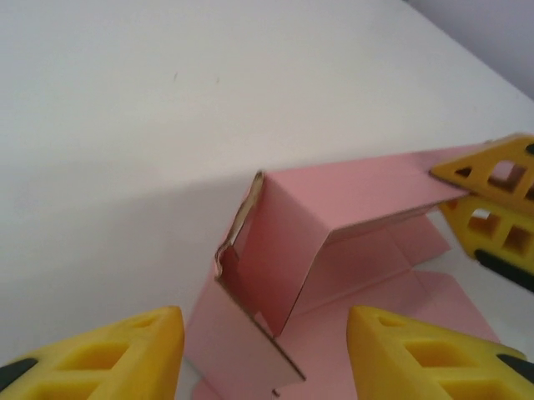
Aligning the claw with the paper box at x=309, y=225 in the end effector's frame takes 0.011 metres to the right and 0.024 metres up.
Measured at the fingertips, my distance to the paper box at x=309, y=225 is 0.030 metres.
